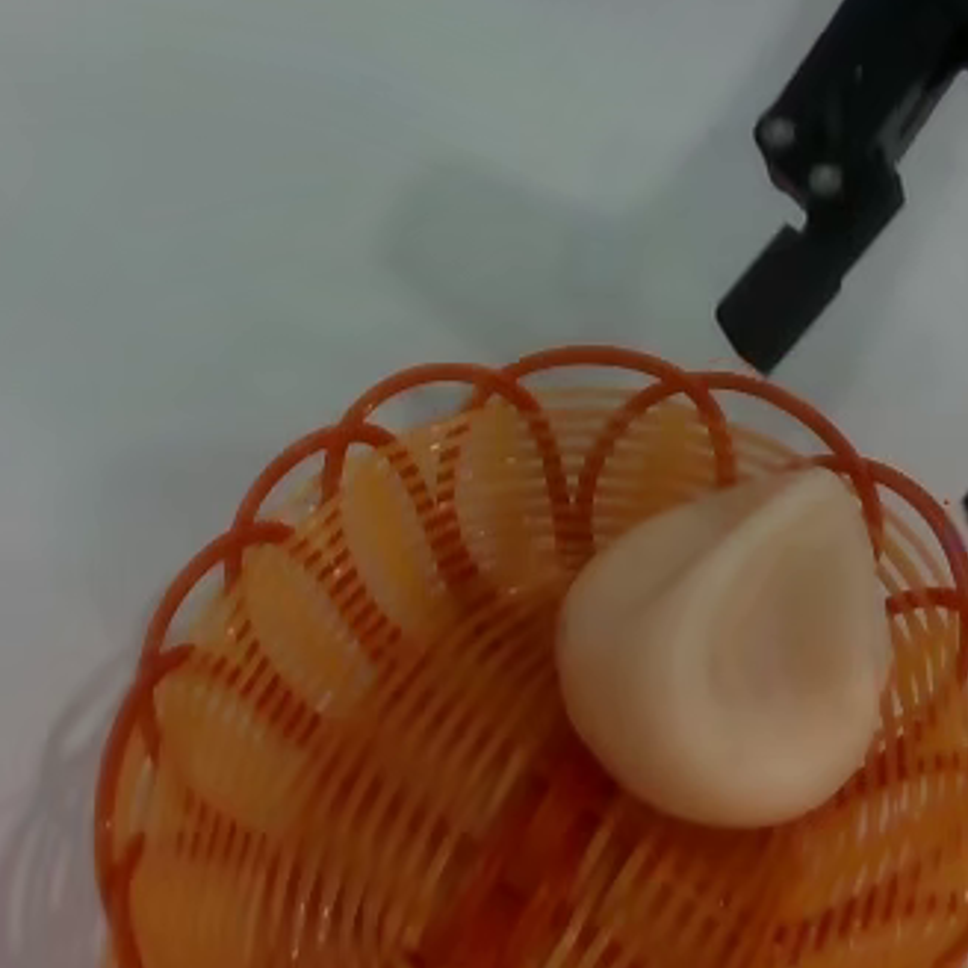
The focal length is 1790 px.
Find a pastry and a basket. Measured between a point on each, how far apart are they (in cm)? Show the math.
Pastry: at (727, 641), depth ≈ 28.4 cm
Basket: at (361, 792), depth ≈ 30.0 cm
Gap across the image ≈ 6.4 cm
Depth gap = 30.0 − 28.4 = 1.6 cm
Distance = √(gap across the image² + depth gap²) = √(6.4² + 1.6²) = 6.6 cm
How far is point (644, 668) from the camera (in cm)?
28.2
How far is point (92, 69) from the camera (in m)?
0.450
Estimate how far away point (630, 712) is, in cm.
28.3
